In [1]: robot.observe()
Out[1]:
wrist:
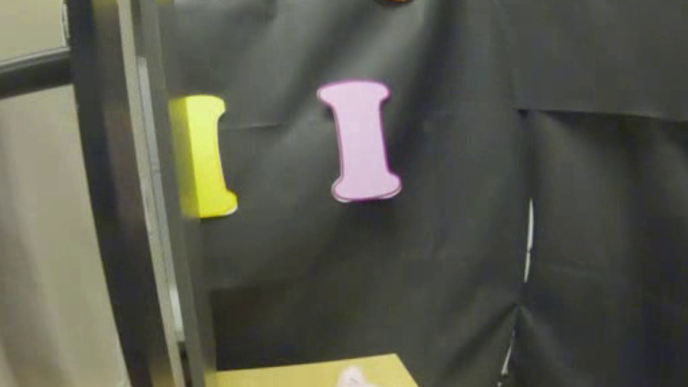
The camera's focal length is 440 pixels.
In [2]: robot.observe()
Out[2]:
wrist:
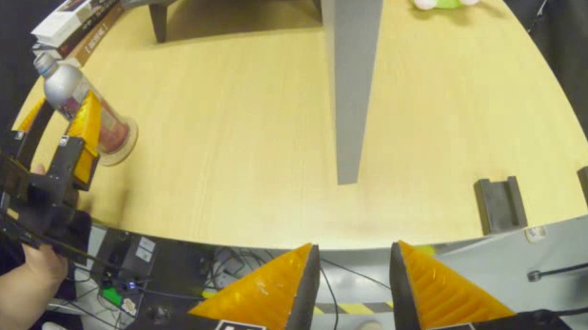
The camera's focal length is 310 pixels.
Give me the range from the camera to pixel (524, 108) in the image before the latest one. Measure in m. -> 0.989
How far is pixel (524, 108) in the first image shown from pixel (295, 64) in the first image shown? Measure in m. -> 0.556
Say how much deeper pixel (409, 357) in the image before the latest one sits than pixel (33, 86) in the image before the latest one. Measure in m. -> 0.924
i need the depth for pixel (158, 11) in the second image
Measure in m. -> 0.399
